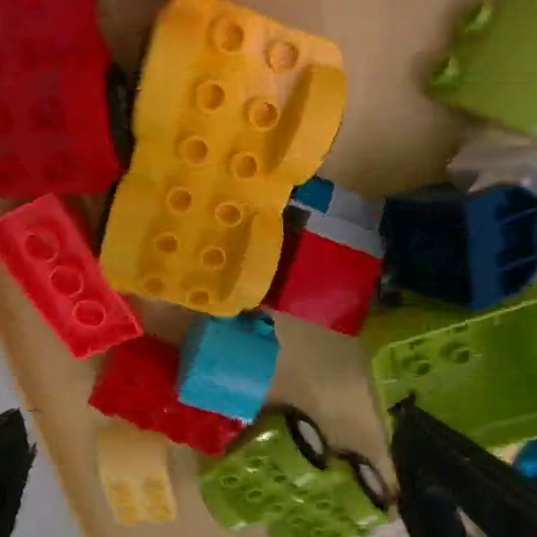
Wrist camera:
Suppose you list the objects from nearest to farthest relative to the camera. Is the green car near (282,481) listed earlier than the yellow block near (242,95)? Return JSON.
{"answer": "no"}
With a depth crop keeping only points closer than some threshold, which of the yellow block near (242,95) or the green car could be kept while the other is removed? Return JSON.
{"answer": "the yellow block"}
